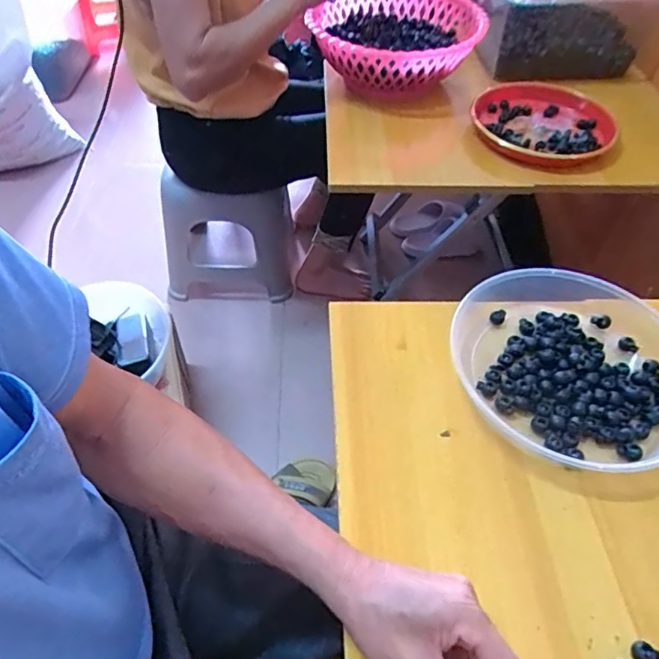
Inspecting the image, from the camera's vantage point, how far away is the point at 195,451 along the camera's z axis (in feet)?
1.319

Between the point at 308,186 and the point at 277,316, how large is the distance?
0.373m

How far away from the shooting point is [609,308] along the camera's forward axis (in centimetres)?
59.6

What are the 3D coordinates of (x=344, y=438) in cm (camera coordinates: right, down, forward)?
(1.3, 10.4, 50.0)

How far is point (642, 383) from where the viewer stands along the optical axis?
0.534 m

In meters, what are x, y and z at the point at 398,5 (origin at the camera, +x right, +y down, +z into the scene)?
(0.141, -0.664, 1.049)

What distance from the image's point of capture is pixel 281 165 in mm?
1039

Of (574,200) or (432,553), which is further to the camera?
(574,200)

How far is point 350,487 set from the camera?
47.2 cm

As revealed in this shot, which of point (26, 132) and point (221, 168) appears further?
point (26, 132)

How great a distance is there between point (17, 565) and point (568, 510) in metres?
0.419

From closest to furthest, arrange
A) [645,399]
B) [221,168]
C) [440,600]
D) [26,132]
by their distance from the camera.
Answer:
[440,600] → [645,399] → [221,168] → [26,132]

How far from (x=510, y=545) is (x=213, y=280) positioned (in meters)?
0.998

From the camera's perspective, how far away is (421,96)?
89.0cm

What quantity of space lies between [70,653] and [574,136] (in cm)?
91.1

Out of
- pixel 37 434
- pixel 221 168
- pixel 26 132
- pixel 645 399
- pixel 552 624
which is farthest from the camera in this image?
pixel 26 132

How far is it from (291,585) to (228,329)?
89.4 cm

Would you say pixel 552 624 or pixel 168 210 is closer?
pixel 552 624

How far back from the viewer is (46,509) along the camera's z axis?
0.939 feet

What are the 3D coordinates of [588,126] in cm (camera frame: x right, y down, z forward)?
(42.2, -33.3, 85.9)

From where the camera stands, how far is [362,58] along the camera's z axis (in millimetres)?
827

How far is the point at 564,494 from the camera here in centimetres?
47.0

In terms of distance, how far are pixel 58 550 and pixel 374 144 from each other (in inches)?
30.20
